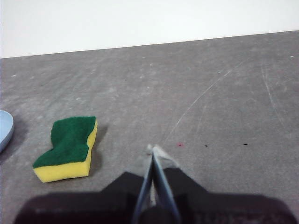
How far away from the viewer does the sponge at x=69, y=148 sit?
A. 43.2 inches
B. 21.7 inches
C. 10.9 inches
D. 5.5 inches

C.

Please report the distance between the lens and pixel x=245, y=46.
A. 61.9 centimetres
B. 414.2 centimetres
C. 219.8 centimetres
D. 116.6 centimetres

A.

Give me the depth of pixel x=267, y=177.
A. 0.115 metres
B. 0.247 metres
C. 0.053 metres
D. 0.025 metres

B.

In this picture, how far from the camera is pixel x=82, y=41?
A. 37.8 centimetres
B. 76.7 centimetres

B.

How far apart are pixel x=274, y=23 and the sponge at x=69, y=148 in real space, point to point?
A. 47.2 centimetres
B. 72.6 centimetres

B.

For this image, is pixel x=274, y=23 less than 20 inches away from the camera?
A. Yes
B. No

B.

